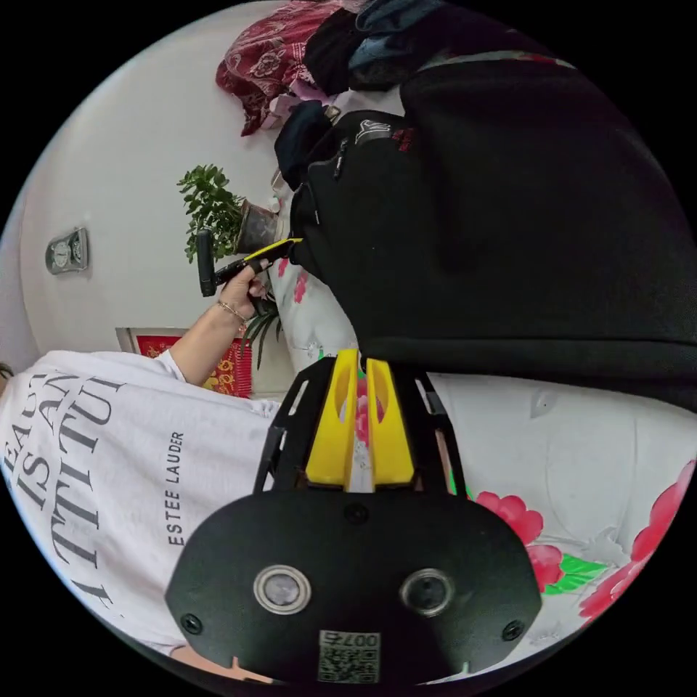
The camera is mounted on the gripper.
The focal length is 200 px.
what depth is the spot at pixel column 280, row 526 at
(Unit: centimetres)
About 4.0 cm.
